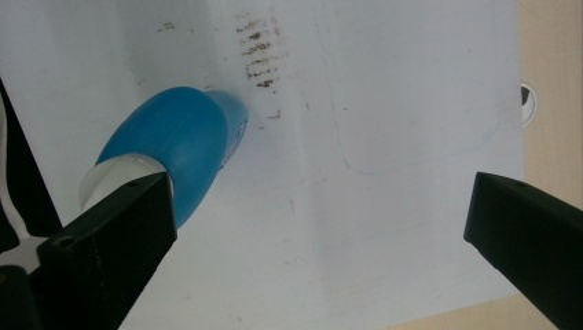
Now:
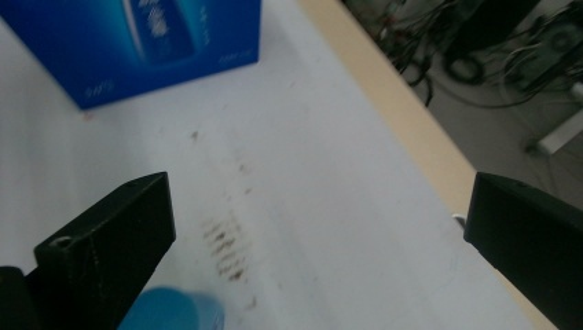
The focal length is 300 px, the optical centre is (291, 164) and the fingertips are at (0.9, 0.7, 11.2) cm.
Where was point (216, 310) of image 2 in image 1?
[241, 115]
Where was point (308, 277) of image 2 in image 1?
[338, 105]
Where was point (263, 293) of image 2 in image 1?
[289, 108]
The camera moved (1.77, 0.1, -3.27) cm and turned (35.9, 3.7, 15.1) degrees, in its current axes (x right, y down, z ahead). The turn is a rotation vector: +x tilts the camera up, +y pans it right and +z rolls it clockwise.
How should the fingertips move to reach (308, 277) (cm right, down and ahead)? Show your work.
Same point in image 1: (338, 105)
Lens distortion: small
With the camera's turn undone = (338, 105) rotated by (-35.9, -3.7, -15.1) degrees = (329, 291)
Shift in x = 329 - 308 = 21 px
Pixels from centre = 329 - 291 = 38 px
Depth = (focal length * move right - pixels from centre * move ahead) / shift = (300 * 1.77 - 38 * (-3.27)) / 21 = (531 - (-124.26)) / 21 = 655.26 / 21 = 31.2 cm
Right of the camera = (x - centre x) * depth / focal length = (308 - 291) * 31.2 / 300 = 1.8 cm
Down from the camera = (y - centre y) * depth / focal length = (277 - 164) * 31.2 / 300 = 11.8 cm
Offset = (right, down, depth) - fingertips = (1.8, 11.8, 31.2) - (0.9, 0.7, 11.2) = (0.9, 11.1, 20.0) cm
Is that point where the fingertips would close? no
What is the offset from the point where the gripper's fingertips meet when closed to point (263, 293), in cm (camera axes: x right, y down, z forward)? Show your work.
Same point in image 1: (289, 108)
Lens distortion: small, but there's too little parallax to triangulate reliably
Estimated depth ~ 31.0 cm
Right of the camera = (x - centre x) * depth / focal length = (263 - 291) * 31.0 / 300 = -2.9 cm
Down from the camera = (y - centre y) * depth / focal length = (293 - 164) * 31.0 / 300 = 13.3 cm
Offset = (right, down, depth) - fingertips = (-2.9, 13.3, 31.0) - (0.9, 0.7, 11.2) = (-3.8, 12.6, 19.8) cm
Is that point where the fingertips would close? no
